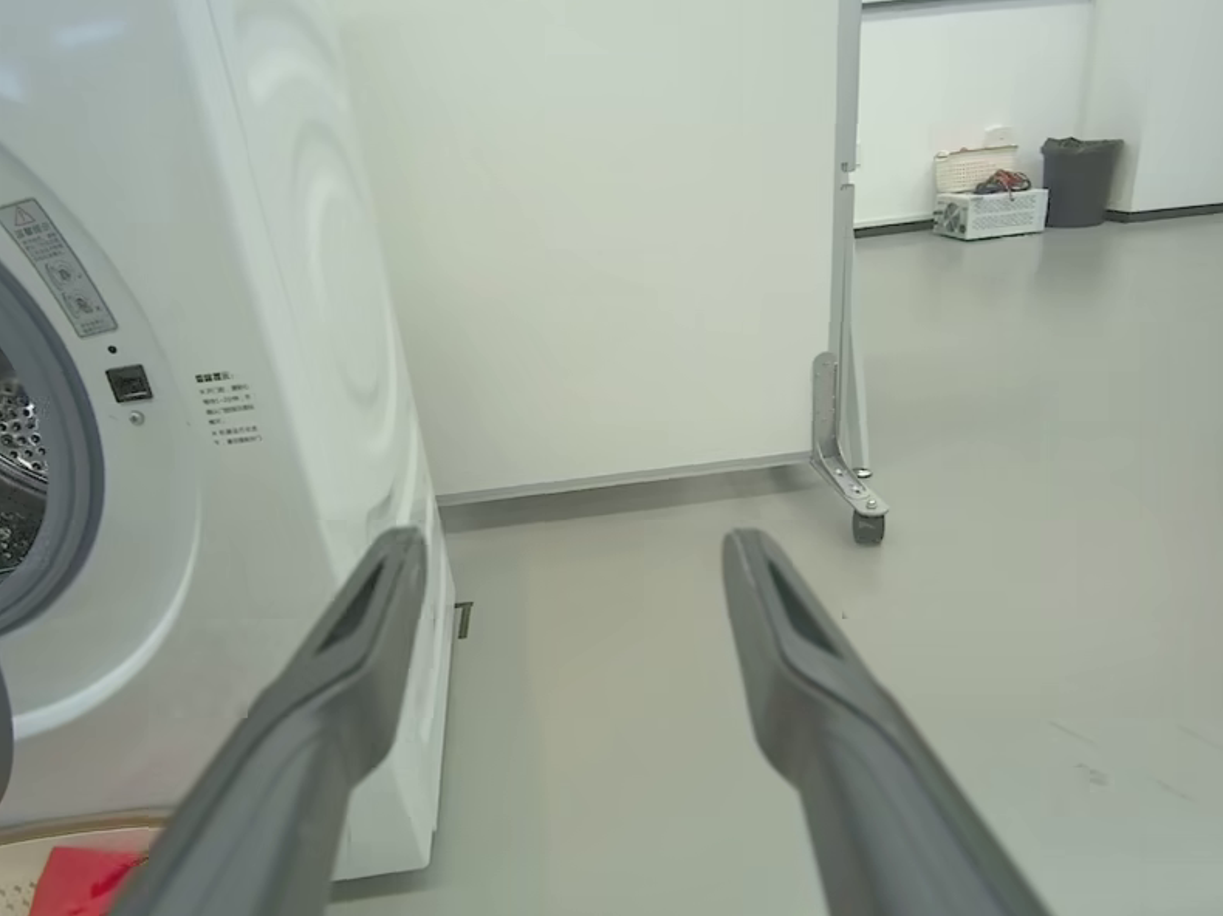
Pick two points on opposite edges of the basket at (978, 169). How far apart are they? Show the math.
True size ~ 33.0 cm
Endpoints: (933, 173), (1011, 167)
Apparent size = sqrt((1011 - 933)**2 + (173 - 167)**2) = 78 px
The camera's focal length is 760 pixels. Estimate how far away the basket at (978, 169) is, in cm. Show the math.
Distance from the camera = focal length * true size / apparent size = 760 * 33.0 / 78 = 321.5 cm
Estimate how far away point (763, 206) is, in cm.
103.5
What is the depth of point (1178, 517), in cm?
101.6
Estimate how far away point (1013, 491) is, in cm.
116.4
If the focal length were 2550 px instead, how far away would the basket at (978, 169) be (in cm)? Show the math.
Distance from the camera = focal length * true size / apparent size = 2550 * 33.0 / 78 = 1078.8 cm
